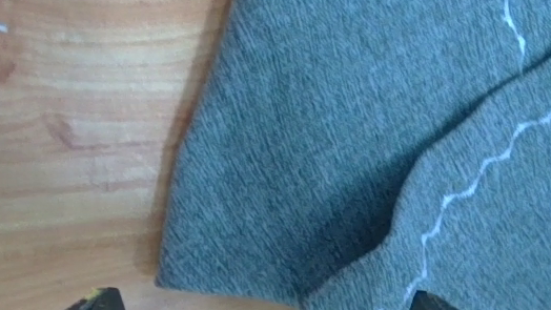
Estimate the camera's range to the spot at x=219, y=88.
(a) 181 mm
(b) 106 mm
a
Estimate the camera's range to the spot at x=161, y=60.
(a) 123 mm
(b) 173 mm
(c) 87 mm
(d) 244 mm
b
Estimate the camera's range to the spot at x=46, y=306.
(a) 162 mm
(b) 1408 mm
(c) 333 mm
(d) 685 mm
a
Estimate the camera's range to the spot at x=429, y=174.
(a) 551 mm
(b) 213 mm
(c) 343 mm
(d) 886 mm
b
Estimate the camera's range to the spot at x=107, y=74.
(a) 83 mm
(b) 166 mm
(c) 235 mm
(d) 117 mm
b
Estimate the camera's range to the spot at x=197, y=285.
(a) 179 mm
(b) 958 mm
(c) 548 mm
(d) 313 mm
a
